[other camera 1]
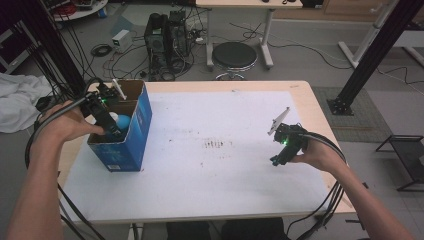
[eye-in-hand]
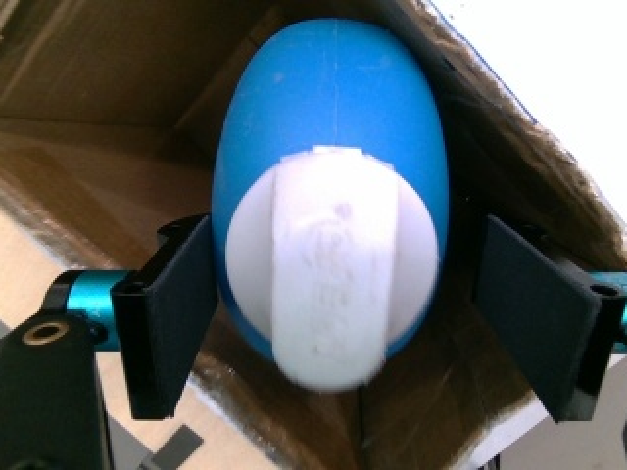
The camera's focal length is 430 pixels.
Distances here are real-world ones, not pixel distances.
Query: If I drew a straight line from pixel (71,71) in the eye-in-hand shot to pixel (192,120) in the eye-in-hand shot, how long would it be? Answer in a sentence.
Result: As the crow flies, pixel (71,71) in the eye-in-hand shot to pixel (192,120) in the eye-in-hand shot is 5 inches.
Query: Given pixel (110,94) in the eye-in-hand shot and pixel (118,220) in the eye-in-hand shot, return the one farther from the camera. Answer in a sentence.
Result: Between pixel (110,94) in the eye-in-hand shot and pixel (118,220) in the eye-in-hand shot, the object deeper in the scene is pixel (110,94) in the eye-in-hand shot.
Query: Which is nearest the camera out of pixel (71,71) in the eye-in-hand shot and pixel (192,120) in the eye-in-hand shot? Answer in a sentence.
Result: Checking pixel (71,71) in the eye-in-hand shot against pixel (192,120) in the eye-in-hand shot, the one with less depth is pixel (71,71) in the eye-in-hand shot.
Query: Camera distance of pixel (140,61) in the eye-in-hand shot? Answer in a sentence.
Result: In camera coordinates, pixel (140,61) in the eye-in-hand shot has a depth of 7 inches.
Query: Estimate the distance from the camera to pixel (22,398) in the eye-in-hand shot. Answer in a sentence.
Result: From where the picture was taken, pixel (22,398) in the eye-in-hand shot is about 2 inches away.
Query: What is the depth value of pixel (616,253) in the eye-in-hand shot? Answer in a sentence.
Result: Pixel (616,253) in the eye-in-hand shot has a depth from the camera of 3 inches.
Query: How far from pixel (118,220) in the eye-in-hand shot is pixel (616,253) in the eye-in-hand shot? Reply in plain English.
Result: Straight-line distance, pixel (616,253) in the eye-in-hand shot to pixel (118,220) in the eye-in-hand shot: 5 inches.
